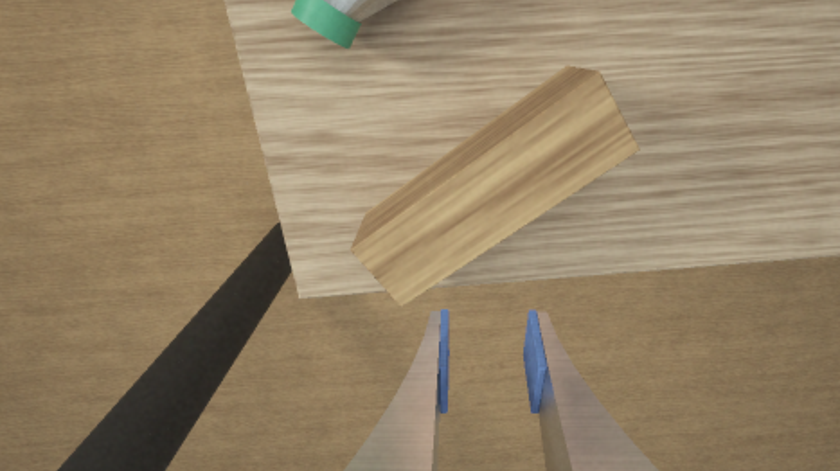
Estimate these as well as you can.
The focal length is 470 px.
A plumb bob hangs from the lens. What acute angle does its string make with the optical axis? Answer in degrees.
21
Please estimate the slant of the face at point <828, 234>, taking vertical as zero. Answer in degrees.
90
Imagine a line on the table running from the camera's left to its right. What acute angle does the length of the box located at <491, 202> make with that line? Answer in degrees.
37
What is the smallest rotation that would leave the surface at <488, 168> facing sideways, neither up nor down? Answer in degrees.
89
